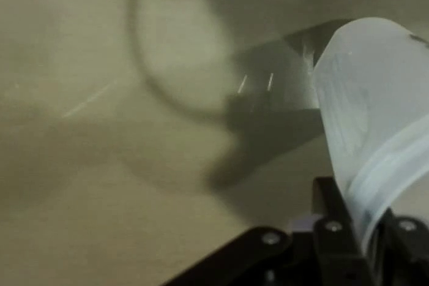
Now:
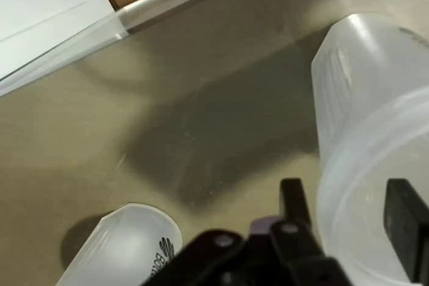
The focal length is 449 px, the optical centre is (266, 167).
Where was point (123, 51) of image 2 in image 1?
out of view
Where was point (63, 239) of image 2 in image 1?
out of view
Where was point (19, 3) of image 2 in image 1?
out of view
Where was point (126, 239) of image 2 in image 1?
out of view
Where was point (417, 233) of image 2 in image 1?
on the gripper
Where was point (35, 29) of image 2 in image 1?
out of view
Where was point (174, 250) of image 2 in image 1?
out of view
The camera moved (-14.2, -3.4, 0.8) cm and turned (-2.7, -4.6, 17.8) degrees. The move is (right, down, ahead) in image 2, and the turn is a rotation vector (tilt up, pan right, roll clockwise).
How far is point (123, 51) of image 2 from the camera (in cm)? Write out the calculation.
In image 1: out of view, so can't triangulate
Estimated depth ≈ 30.5 cm
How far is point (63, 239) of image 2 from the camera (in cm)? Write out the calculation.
In image 1: out of view, so can't triangulate
Estimated depth ≈ 38.6 cm
